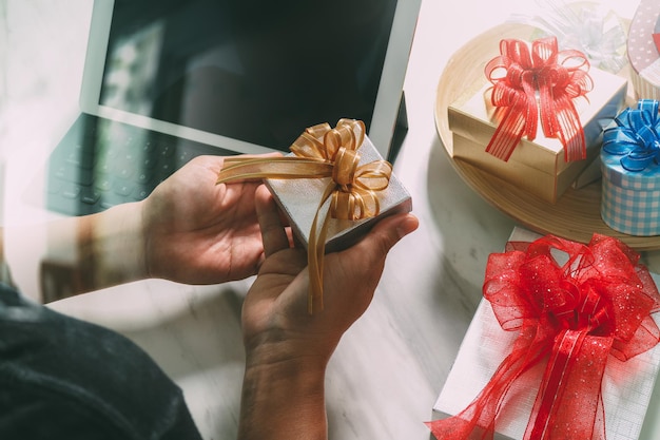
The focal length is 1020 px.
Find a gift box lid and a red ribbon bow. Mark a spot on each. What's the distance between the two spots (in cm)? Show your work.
Gift box lid: pixel (543, 147), depth ≈ 69.4 cm
Red ribbon bow: pixel (549, 90), depth ≈ 71.1 cm
Difference in the image plane ≈ 4.2 cm
Depth difference = 71.1 − 69.4 = 1.7 cm
Straight-line distance = √(difference in the image plane² + depth difference²) = √(4.2² + 1.7²) = 4.5 cm
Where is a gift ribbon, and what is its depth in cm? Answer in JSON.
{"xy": [322, 165], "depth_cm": 66.1}
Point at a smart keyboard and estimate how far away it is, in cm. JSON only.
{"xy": [113, 164], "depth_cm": 73.0}
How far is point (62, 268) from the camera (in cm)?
63.6
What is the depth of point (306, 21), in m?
0.74
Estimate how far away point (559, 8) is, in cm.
80.7
